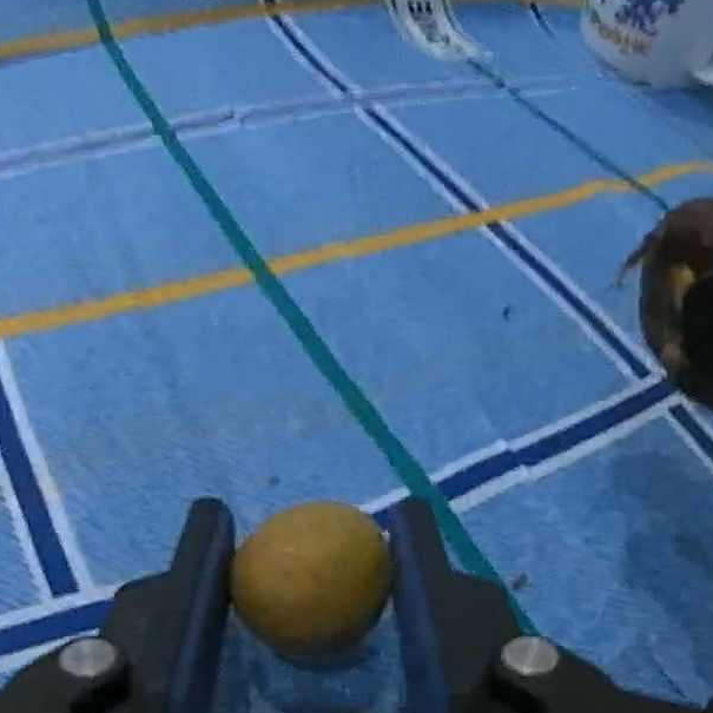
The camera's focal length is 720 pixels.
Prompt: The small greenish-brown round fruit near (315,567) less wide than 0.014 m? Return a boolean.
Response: False

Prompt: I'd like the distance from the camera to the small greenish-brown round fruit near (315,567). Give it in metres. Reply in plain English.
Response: It's 0.11 m away.

